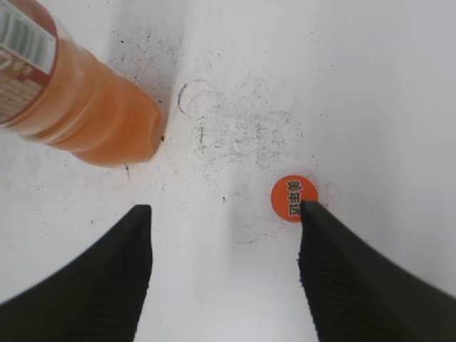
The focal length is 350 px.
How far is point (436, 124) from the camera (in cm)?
21.6
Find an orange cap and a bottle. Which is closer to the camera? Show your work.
Orange cap: pixel (292, 190), depth ≈ 21.4 cm
Bottle: pixel (64, 101), depth ≈ 15.3 cm
Comparison: 15.3 < 21.4
Closer to the camera: bottle
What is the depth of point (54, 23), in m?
0.146
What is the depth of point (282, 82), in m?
0.240
